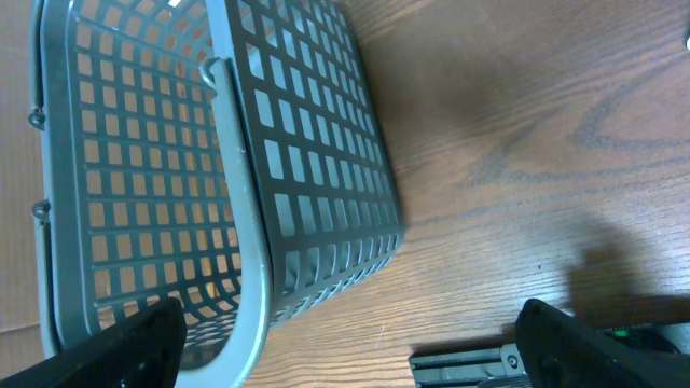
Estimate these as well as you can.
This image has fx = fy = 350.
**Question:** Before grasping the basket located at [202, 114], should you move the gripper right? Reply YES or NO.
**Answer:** NO

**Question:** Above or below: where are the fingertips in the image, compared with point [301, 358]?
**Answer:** above

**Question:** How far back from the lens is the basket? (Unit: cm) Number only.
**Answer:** 44.8

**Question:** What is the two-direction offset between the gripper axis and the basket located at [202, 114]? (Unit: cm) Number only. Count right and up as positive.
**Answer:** -18.7, -3.3

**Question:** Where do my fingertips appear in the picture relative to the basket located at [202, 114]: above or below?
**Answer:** below

